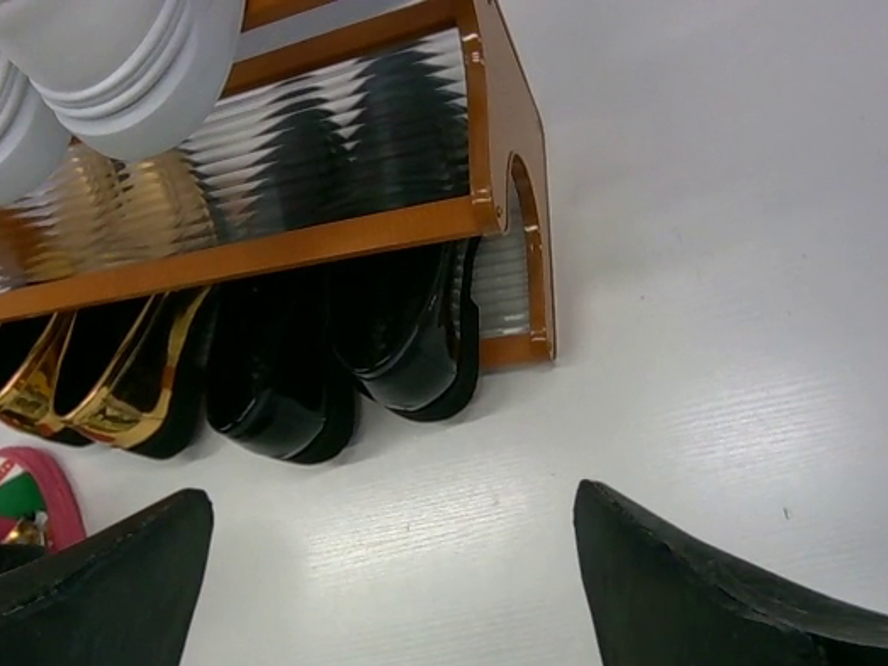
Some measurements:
Looking at the gripper, is the white sneaker @ (x=133, y=72) off to its left or its right?
left
In the direction the gripper is pointing, how far off is the white sneaker @ (x=133, y=72)? Report lengths in centimeters.
14.3
